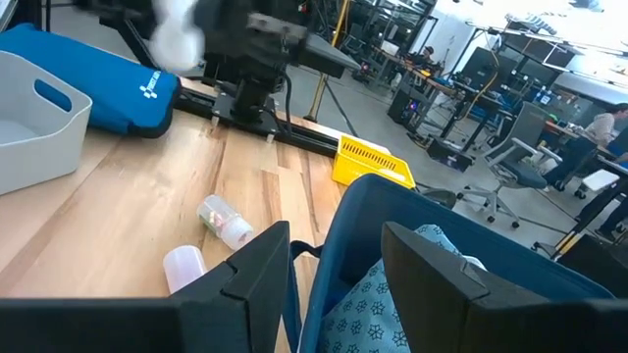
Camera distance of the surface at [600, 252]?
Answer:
The camera is 181.5 centimetres from the surface at [600, 252].
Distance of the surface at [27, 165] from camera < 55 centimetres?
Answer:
Yes
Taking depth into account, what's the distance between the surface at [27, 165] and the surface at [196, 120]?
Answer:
Estimated: 29.5 centimetres.
